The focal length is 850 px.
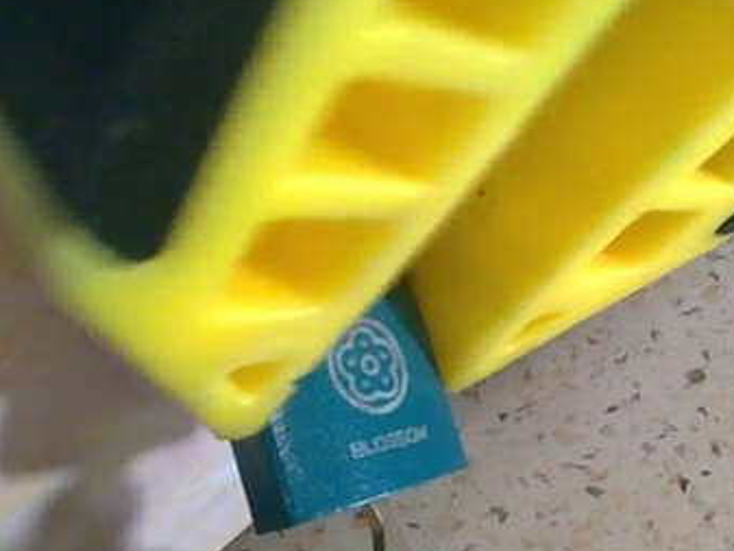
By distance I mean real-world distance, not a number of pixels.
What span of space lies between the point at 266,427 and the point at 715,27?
0.05m

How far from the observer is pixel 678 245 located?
77mm

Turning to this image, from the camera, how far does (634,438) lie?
0.15 metres

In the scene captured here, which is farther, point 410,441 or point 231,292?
point 410,441

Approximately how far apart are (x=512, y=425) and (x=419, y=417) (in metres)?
0.08

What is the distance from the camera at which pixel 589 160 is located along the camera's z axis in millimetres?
66

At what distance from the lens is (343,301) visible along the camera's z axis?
0.06 m

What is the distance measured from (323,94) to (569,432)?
0.13 metres

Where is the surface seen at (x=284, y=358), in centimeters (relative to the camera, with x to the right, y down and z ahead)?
(-0.6, 0.6, 6.0)

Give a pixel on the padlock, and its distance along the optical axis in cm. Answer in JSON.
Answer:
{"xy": [360, 421], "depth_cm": 7.8}

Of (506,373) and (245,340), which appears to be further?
(506,373)

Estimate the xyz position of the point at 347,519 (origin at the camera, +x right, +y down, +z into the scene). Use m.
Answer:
(-0.004, 0.045, 0.154)

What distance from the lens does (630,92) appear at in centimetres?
6.2

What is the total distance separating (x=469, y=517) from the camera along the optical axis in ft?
0.49

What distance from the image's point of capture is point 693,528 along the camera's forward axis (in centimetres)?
13.7

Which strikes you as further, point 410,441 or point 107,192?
point 410,441

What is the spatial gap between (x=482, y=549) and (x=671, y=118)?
0.336 ft

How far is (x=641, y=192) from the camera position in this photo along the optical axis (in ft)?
0.21
